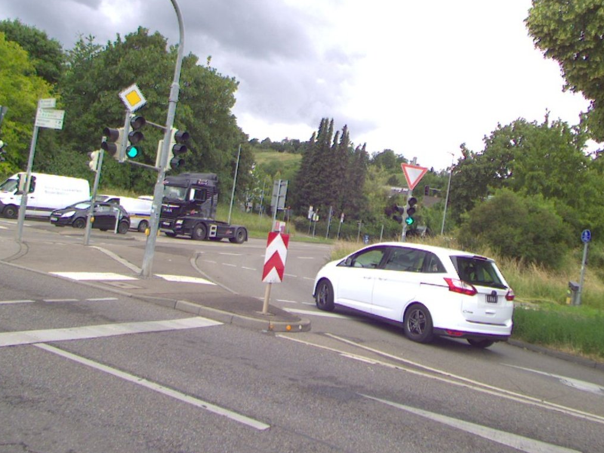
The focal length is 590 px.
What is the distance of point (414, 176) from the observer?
1782 centimetres

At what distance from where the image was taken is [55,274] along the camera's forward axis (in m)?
11.3

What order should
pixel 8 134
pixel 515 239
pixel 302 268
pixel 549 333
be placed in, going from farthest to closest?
1. pixel 8 134
2. pixel 515 239
3. pixel 302 268
4. pixel 549 333

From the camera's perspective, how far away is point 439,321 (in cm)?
950

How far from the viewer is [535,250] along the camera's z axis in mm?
26097

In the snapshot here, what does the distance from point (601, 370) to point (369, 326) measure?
413 centimetres

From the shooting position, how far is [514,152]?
42.2m

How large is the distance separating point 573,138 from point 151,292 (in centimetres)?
3118

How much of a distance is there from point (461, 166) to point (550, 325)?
3424 cm

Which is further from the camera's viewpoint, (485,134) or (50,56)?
(50,56)

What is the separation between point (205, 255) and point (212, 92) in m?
40.6

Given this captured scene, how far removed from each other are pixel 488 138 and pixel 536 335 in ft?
123

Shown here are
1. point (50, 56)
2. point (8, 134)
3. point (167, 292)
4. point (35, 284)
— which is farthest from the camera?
point (50, 56)

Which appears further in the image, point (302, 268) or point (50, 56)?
point (50, 56)

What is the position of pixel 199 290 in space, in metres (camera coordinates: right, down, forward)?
(-2.02, 1.21, 11.70)

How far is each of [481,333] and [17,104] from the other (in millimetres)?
47316

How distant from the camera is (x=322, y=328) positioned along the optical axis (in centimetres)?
940

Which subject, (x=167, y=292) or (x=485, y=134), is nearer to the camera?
(x=167, y=292)

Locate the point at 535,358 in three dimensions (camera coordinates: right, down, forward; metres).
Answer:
(4.14, 2.24, 10.36)

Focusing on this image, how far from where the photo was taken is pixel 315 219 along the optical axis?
72763 mm

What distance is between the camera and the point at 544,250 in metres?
25.7

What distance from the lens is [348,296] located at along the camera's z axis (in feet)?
37.9

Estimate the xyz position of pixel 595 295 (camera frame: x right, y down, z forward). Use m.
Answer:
(11.80, 2.68, 23.48)
